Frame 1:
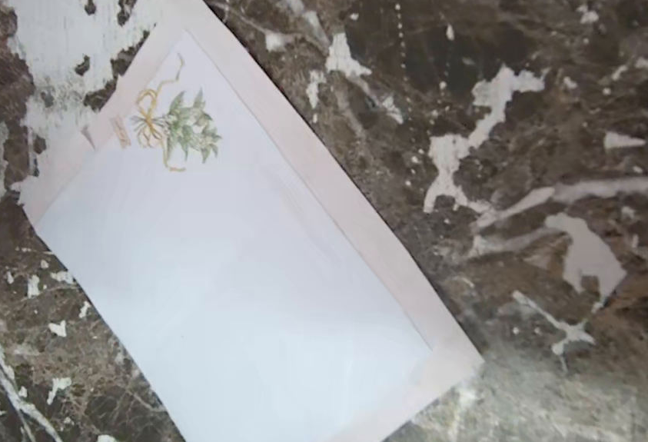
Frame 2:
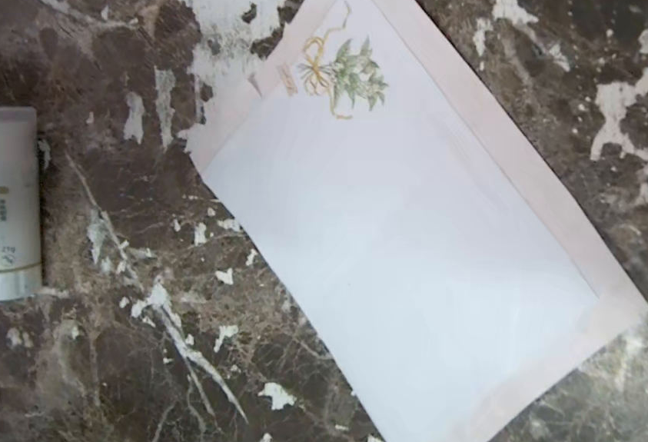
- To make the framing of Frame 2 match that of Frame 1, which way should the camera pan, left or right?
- right
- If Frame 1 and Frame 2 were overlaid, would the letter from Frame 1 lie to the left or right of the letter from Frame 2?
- left
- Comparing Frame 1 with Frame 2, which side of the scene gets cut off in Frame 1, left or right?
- left
